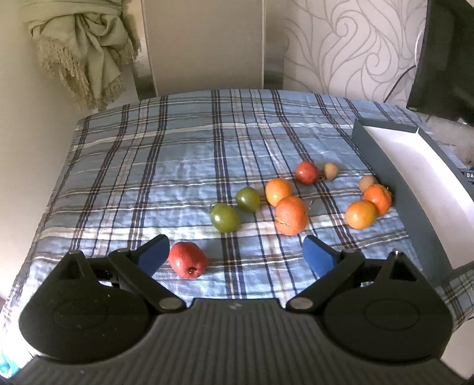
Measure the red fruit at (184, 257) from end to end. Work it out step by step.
True span ~ 3.5 cm
Edge pixels: (173, 245), (201, 274)
Apparent span = sqrt((201 - 173)**2 + (274 - 245)**2) = 40 px
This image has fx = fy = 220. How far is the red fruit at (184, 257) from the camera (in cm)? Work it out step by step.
Distance from the camera = focal length * true span / apparent span = 220 * 3.5 / 40 = 19.2 cm
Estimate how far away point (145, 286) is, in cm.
6.8
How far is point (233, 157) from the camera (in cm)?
32.3
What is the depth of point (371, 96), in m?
0.607
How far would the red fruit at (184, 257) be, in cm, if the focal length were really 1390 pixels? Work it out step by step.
Distance from the camera = focal length * true span / apparent span = 1390 * 3.5 / 40 = 121.6 cm
